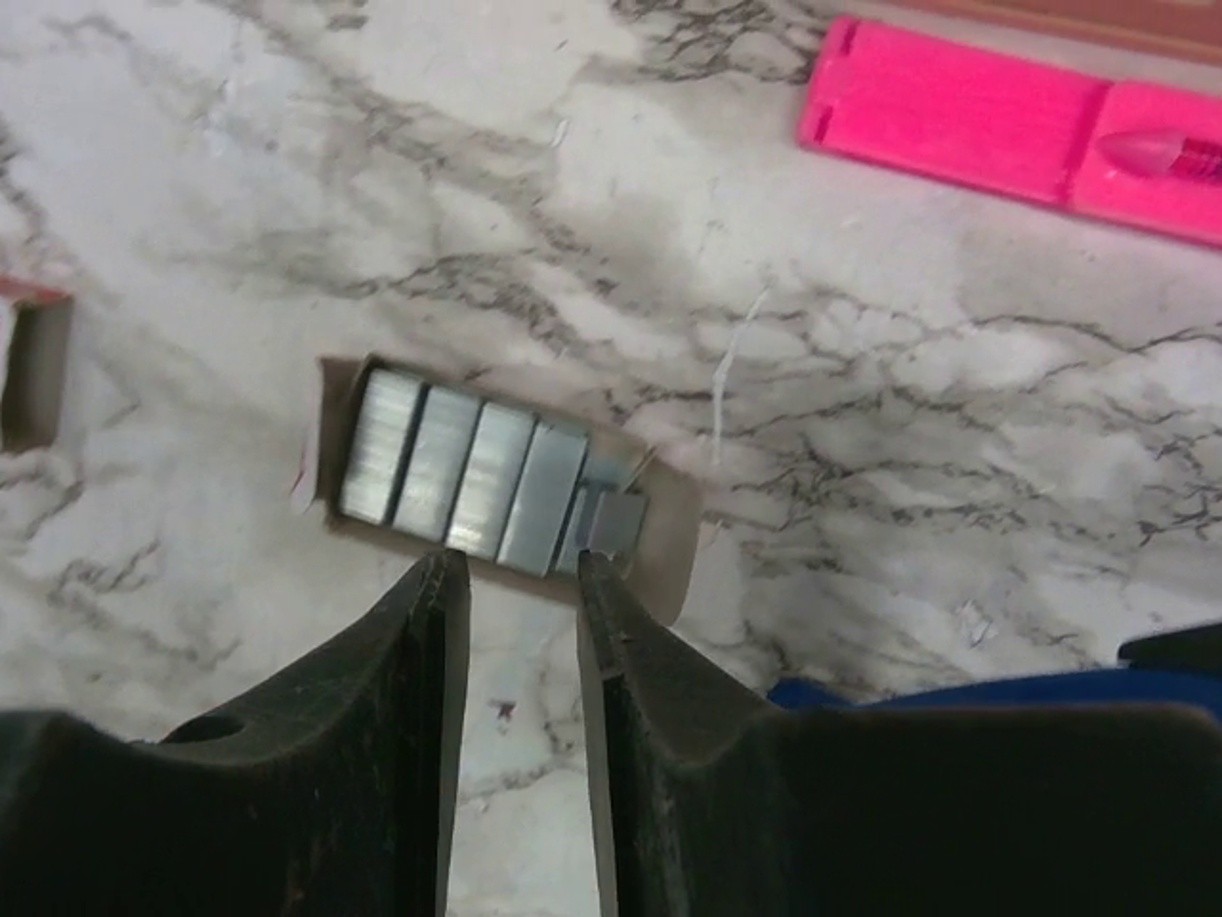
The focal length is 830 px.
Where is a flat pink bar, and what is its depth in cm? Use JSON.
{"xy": [1072, 134], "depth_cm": 16.3}
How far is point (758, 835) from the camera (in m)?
0.03
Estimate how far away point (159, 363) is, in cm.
19.8
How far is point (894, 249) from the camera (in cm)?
17.8
